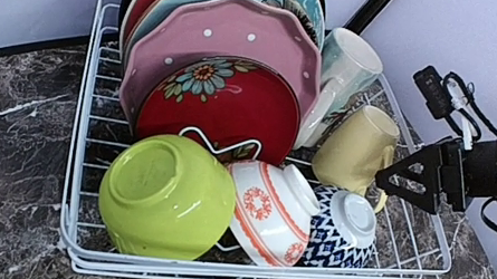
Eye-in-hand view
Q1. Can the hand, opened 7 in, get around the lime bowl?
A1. yes

